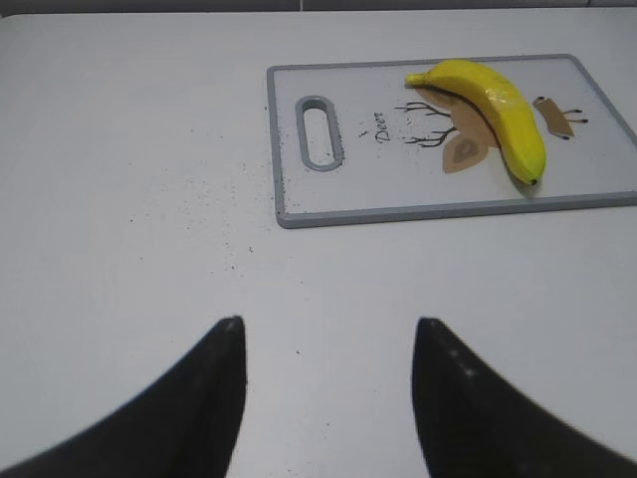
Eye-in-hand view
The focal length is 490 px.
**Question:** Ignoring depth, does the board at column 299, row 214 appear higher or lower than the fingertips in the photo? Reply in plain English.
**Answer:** The board at column 299, row 214 is higher in the photo.

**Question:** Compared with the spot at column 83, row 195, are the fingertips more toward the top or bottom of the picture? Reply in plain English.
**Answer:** The fingertips are nearer the bottom of the picture than the spot at column 83, row 195.

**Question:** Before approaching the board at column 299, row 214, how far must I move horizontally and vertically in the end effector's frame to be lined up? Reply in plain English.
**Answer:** Shift 23 mm to the left and 67 mm down.

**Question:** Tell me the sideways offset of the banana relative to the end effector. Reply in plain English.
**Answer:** Roughly 158 mm to the right.

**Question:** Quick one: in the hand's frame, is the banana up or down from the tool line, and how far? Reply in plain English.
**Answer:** 21 mm up in the wrist view.

